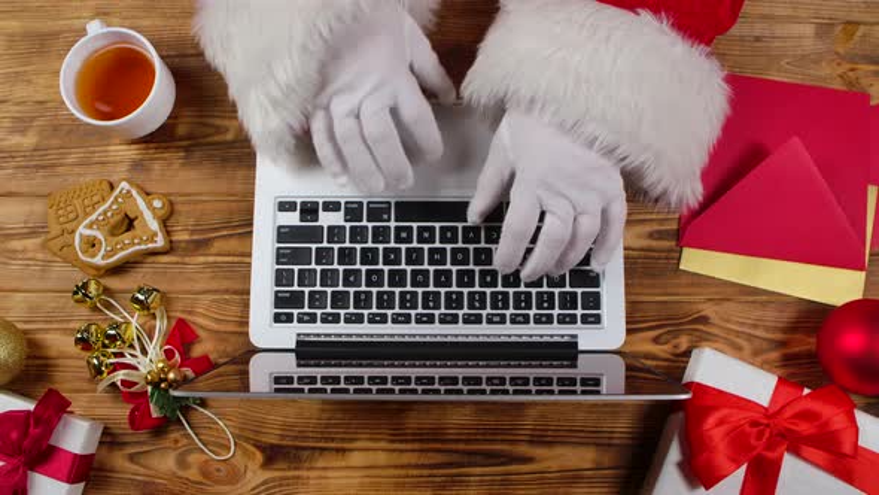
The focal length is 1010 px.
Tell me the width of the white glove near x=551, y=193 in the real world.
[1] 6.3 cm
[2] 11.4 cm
[2] 11.4 cm
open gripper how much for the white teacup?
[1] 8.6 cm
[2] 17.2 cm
[1] 8.6 cm
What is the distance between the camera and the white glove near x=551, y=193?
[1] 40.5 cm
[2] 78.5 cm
[2] 78.5 cm
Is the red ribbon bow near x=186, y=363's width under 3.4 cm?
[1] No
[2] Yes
[1] No
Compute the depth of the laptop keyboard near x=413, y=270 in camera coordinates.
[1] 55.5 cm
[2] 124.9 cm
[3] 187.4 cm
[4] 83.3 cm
[4] 83.3 cm
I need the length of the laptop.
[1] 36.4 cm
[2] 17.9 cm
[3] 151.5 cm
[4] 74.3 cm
[1] 36.4 cm
